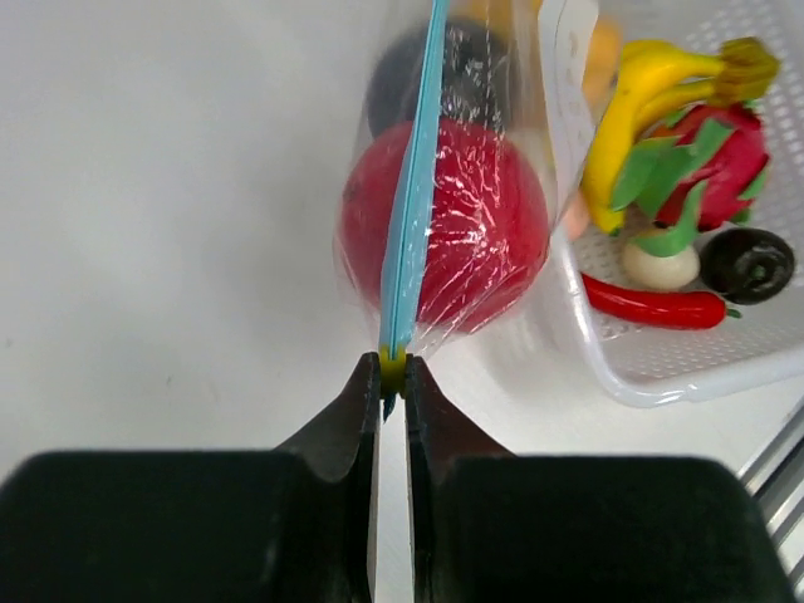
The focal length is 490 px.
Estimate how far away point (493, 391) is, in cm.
38.1
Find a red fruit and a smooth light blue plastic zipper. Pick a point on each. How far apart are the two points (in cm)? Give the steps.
Red fruit: at (490, 233), depth: about 15.7 cm
Smooth light blue plastic zipper: at (406, 251), depth: about 13.9 cm
Gap across the image: about 2.8 cm
Depth gap = 15.7 - 13.9 = 1.8 cm
Straight-line distance = sqrt(gap across the image^2 + depth gap^2) = sqrt(2.8^2 + 1.8^2) = 3.3 cm
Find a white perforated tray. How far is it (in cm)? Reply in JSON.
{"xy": [648, 367], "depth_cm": 32.9}
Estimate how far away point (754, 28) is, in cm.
39.8
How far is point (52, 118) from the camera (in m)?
0.36
